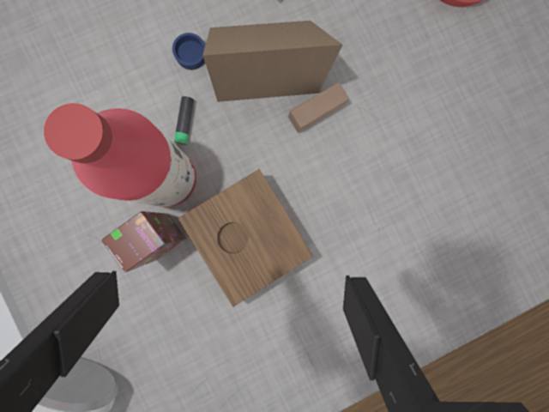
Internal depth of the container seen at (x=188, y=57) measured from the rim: 1.1 centimeters
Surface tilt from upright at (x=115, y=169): 25°
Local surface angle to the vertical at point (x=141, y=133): 25°
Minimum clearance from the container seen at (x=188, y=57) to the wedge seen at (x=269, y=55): 0.6 centimeters
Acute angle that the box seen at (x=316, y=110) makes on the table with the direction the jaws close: 33°
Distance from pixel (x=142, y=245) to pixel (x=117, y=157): 9.9 centimeters
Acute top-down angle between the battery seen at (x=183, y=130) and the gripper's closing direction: 83°
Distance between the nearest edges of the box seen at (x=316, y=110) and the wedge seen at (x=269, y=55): 0.5 centimeters
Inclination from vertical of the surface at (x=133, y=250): 90°
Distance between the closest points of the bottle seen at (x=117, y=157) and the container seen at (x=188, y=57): 8.9 centimeters
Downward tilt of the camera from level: 86°
